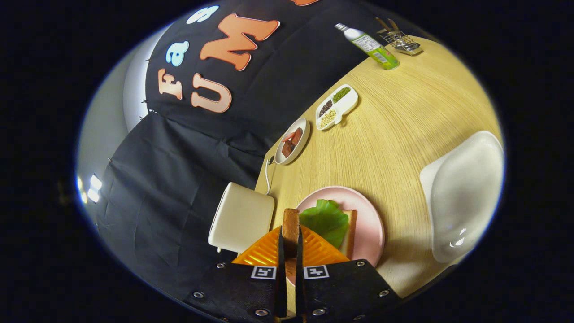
Which object lies further away from the lens, point (319, 115) or the cream toaster at (241, 218)? Reply in plain English.
As for point (319, 115) and the cream toaster at (241, 218), the farther away is point (319, 115).

how far is it the cream toaster at (241, 218) to the pink plate at (369, 220)
Reply in plain English.
The pink plate at (369, 220) lies at a distance from the cream toaster at (241, 218) of about 11.6 inches.

The wooden table at (394, 134) and the green leaf at (326, 220): distance? Reply in plain English.
Taking depth into account, the wooden table at (394, 134) and the green leaf at (326, 220) are 7.1 inches apart.

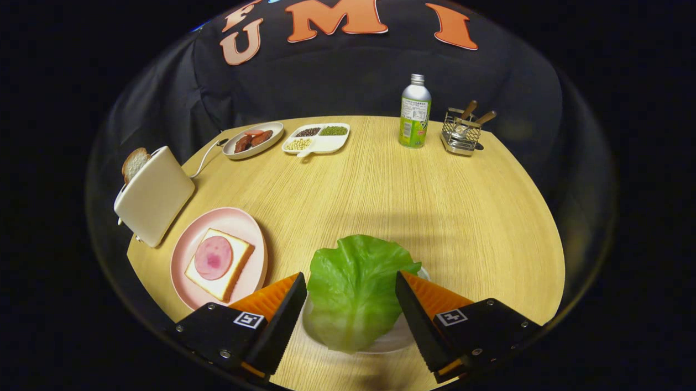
Which object lies further away from the lens, the leafy greens at (354, 289) or the drink bottle at (415, 111)? Reply in plain English.
As for the leafy greens at (354, 289) and the drink bottle at (415, 111), the farther away is the drink bottle.

how far is it the leafy greens at (354, 289) to the drink bottle at (415, 111)
Reply in plain English.
The drink bottle at (415, 111) lies at a distance from the leafy greens at (354, 289) of about 13.4 inches.

The round wooden bench at (379, 184) and point (306, 213): distance? Reply in plain English.
Taking depth into account, the round wooden bench at (379, 184) and point (306, 213) are 5.1 inches apart.

